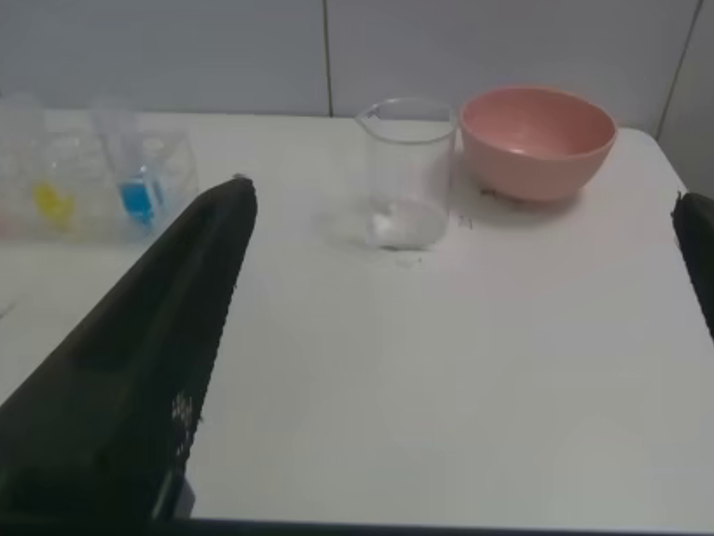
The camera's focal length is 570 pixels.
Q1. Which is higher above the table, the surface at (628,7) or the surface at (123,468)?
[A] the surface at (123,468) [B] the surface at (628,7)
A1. A

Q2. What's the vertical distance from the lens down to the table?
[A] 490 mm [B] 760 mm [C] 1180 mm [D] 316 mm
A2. D

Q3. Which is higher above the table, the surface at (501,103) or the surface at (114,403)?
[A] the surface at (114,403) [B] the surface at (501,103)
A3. A

